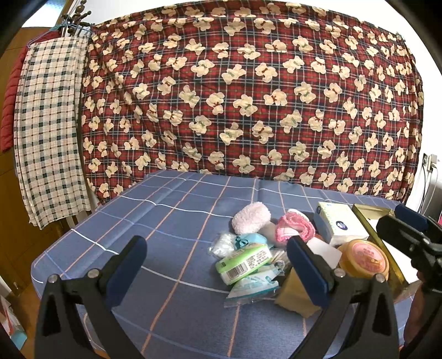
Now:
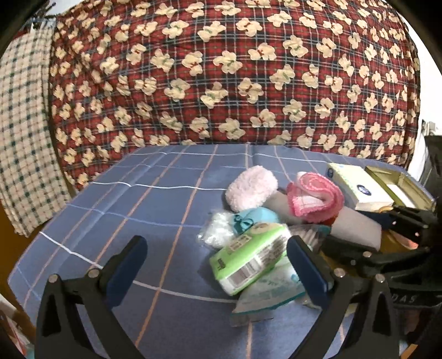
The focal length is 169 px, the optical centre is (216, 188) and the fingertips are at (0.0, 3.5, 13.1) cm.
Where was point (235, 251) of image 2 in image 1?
[233, 257]
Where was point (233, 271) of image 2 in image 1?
[230, 268]
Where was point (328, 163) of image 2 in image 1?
[321, 201]
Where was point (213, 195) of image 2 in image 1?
[222, 221]
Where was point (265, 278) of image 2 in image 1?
[250, 276]
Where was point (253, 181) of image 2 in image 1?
[252, 214]
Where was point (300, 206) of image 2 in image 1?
[281, 235]
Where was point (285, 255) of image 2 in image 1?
[265, 264]
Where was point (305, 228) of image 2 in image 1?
[283, 249]
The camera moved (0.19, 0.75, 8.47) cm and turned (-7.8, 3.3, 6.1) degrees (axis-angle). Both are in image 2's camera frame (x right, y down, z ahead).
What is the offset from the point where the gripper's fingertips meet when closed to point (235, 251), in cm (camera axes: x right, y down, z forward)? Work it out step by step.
Same point in image 1: (233, 257)
Lens distortion: too large to triangulate
Depth ≈ 13.1 cm
Right of the camera ≈ 1.5 cm
Down from the camera ≈ 5.1 cm
From the fingertips = (right, down, depth) - fingertips = (1.5, 5.1, 13.1) - (0.0, 3.5, 13.1) = (1.5, 1.6, 0.0) cm
Between the fingers? maybe
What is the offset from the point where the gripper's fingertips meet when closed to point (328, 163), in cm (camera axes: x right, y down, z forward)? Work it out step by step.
Same point in image 1: (321, 201)
Lens distortion: too large to triangulate
Depth ≈ 26.9 cm
Right of the camera ≈ 21.5 cm
Down from the camera ≈ -4.8 cm
From the fingertips = (right, down, depth) - fingertips = (21.5, -4.8, 26.9) - (0.0, 3.5, 13.1) = (21.5, -8.3, 13.8) cm
Between the fingers? no
